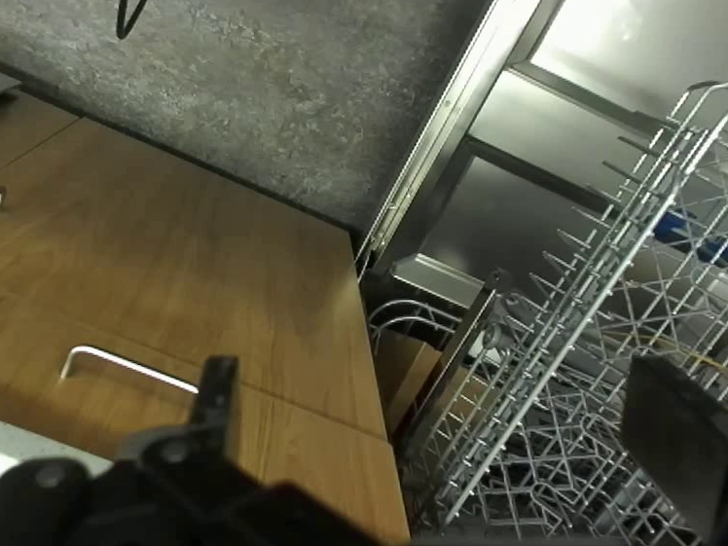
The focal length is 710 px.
Q: How far back from the lens is the spot at 81,311?
(A) 9.9 cm
(B) 60.5 cm
(C) 18.1 cm
(D) 33.1 cm
A: B
Q: Which sits in front relative to the camera, the spot at 225,285 or the spot at 357,403?
(A) the spot at 225,285
(B) the spot at 357,403
A: B
Q: Say how far the spot at 225,285 is from the spot at 246,214.
(A) 8.4 cm
(B) 4.5 cm
(C) 15.4 cm
(D) 28.4 cm
A: D
